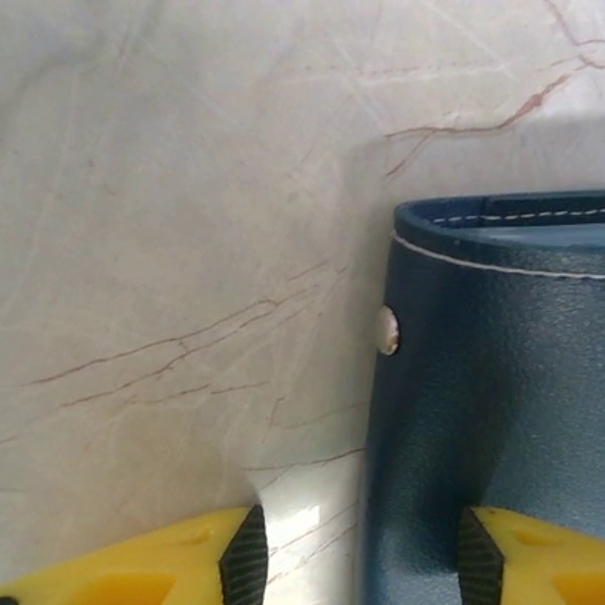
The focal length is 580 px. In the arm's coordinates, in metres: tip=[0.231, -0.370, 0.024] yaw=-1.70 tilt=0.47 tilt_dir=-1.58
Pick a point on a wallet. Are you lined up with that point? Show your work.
Wallet: pixel (599, 367)
Where the gripper would land: (361, 536)
Gap right in the image ≈ 0.028 m
Gap up in the image ≈ 0.031 m
Image right, in the arm's axes = (cos(yaw), sin(yaw)) = (cos(-1.70), sin(-1.70)) = (-0.129, -0.992)
Image up, in the arm's axes = (-sin(yaw), cos(yaw)) = (0.992, -0.129)
Move = gap right * image right + gap up * image up = 0.028 * (-0.129, -0.992) + 0.031 * (0.992, -0.129) = (0.027, -0.032) m
Goal = tip + move = (0.231, -0.370) + (0.027, -0.032) = (0.258, -0.402) m
Distance to move = sqrt(0.027^2 + (-0.032)^2) = 0.042 m
Lined up (within 0.02 m)? 0.042 >= 0.02, so no
